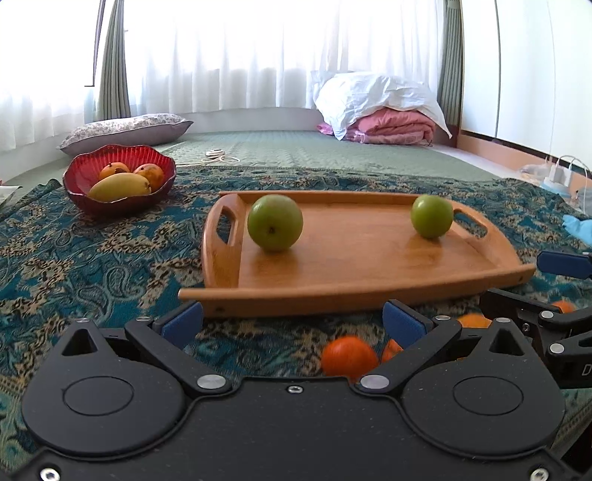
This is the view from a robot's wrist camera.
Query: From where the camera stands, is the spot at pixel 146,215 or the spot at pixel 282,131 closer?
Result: spot at pixel 146,215
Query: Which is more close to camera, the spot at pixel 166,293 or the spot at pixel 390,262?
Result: spot at pixel 166,293
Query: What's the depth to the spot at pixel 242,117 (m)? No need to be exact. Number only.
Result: 1.5
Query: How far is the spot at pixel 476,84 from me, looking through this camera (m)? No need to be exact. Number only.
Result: 1.2
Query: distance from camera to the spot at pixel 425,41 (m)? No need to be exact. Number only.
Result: 1.4
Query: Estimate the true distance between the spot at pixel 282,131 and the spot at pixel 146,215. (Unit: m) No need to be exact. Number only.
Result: 1.4
